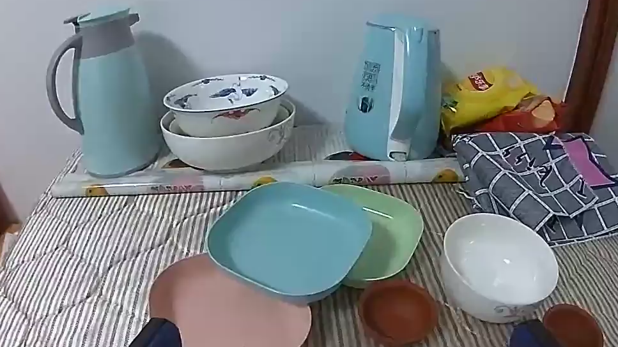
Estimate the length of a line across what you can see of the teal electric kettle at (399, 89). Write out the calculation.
Actual span ≈ 13.0 cm
Endpoints: (353, 84), (441, 94)
Apparent span = √((441 − 353)² + (94 − 84)²) = 89 px
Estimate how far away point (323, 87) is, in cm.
65.7
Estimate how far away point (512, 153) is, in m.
0.523
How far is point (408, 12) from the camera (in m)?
0.599
